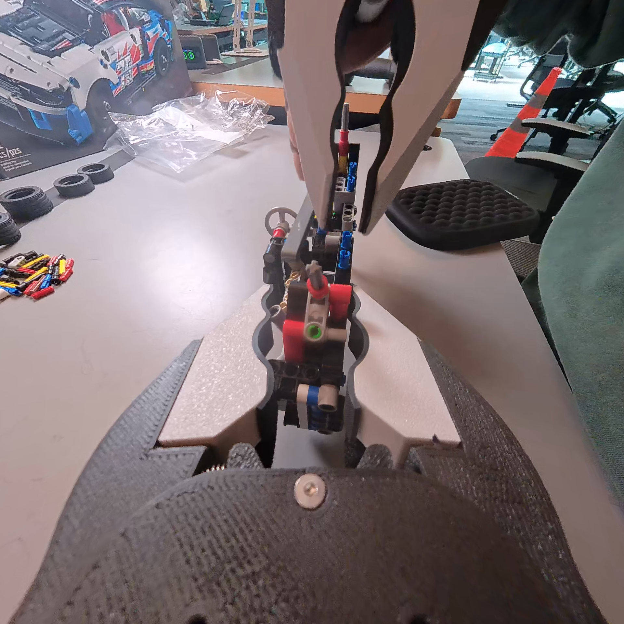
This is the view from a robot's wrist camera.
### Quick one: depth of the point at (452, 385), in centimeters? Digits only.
8

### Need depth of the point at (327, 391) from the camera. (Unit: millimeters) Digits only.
98

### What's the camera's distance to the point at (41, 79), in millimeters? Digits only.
381

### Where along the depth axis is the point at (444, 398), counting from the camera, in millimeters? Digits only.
73

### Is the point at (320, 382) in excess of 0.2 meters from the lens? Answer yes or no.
no

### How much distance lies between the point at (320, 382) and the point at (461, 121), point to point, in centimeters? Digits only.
429

